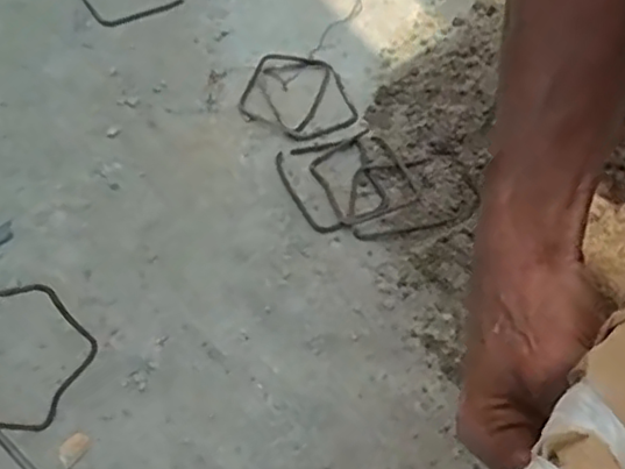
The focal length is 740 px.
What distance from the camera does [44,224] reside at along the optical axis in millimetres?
651

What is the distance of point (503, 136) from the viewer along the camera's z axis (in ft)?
1.135

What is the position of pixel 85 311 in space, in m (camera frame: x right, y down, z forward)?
(-0.184, 0.063, 0.599)

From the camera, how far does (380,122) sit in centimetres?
73.0

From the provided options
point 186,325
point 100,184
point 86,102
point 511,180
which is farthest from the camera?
point 86,102

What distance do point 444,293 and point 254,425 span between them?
19.2 centimetres

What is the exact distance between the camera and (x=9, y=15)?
84.4 cm

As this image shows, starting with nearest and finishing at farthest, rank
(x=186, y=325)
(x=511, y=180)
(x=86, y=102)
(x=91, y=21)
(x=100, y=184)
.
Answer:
(x=511, y=180) < (x=186, y=325) < (x=100, y=184) < (x=86, y=102) < (x=91, y=21)

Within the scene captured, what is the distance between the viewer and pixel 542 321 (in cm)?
29.2

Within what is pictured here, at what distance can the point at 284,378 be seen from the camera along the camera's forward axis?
56.1cm

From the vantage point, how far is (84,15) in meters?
0.840

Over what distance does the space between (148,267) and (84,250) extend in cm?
6.1

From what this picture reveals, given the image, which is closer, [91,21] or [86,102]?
[86,102]

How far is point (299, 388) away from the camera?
21.88 inches

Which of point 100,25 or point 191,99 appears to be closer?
point 191,99

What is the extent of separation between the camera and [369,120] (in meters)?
0.732

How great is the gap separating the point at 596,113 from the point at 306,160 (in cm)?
38.0

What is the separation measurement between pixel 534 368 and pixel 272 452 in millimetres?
287

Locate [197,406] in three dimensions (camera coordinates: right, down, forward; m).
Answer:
(-0.087, 0.130, 0.548)

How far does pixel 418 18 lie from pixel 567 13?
0.516 m

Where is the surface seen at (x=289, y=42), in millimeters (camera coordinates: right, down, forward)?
(-24, -203, 818)

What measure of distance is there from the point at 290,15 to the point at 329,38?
2.42 inches

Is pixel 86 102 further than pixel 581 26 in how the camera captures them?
Yes
